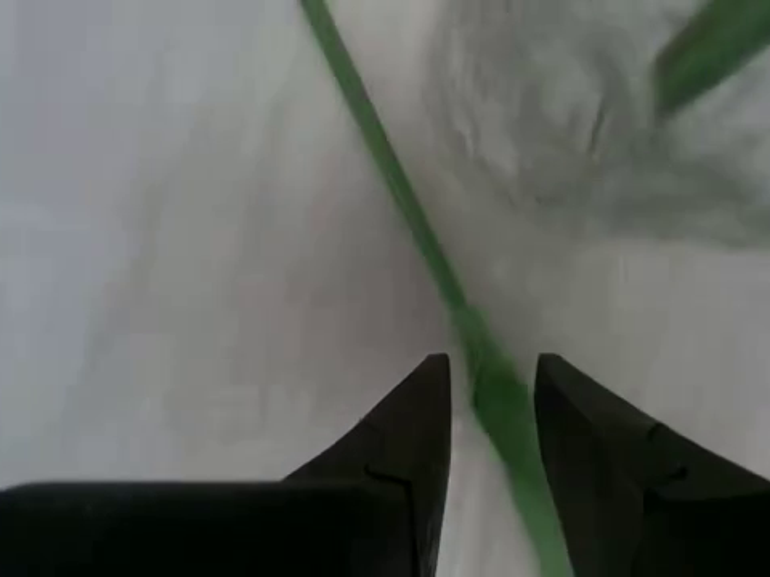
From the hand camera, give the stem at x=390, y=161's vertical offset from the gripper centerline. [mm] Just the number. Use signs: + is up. +43
